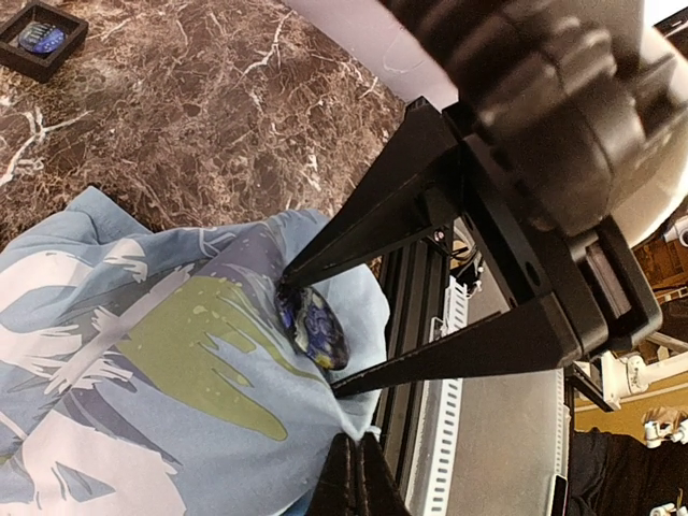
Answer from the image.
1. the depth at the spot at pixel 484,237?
13.9cm
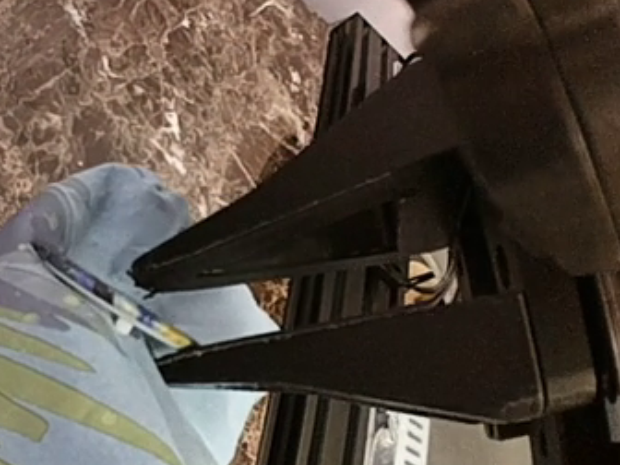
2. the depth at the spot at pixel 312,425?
36.1cm
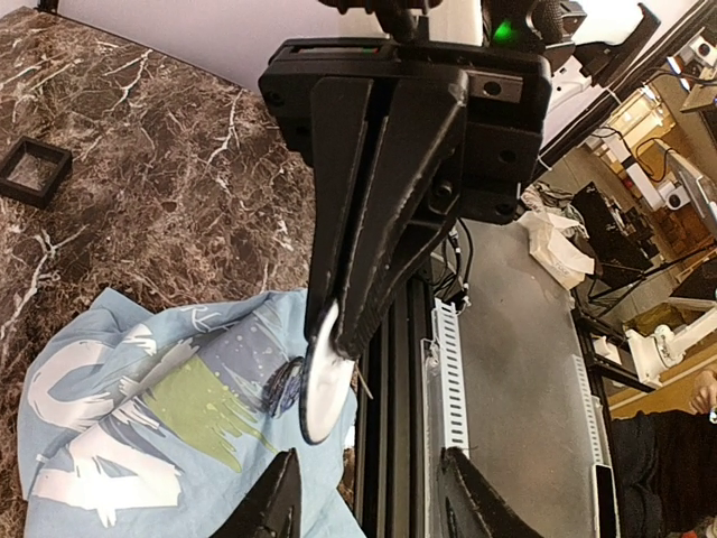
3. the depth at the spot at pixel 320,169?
10.7cm
